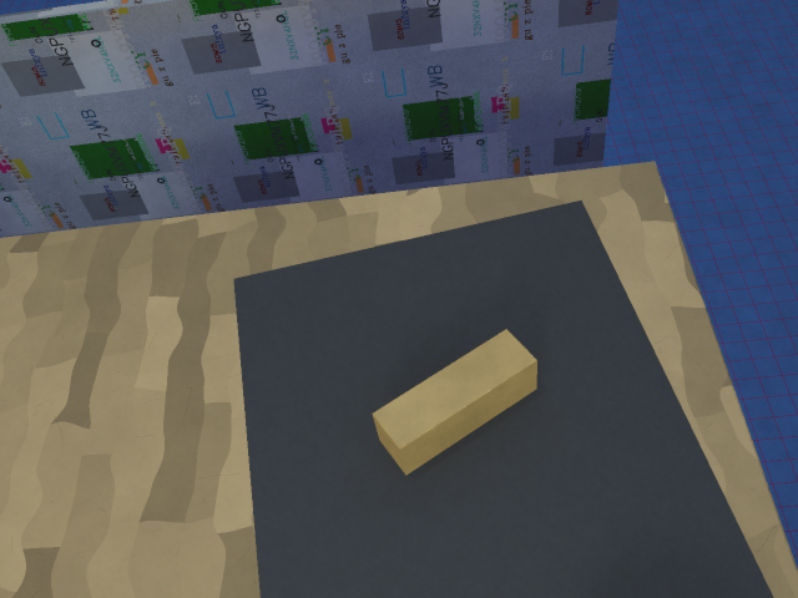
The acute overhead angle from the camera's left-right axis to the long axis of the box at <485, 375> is 33°.
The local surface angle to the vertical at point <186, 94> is 0°.
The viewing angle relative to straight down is 39°.
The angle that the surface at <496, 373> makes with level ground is 0°.
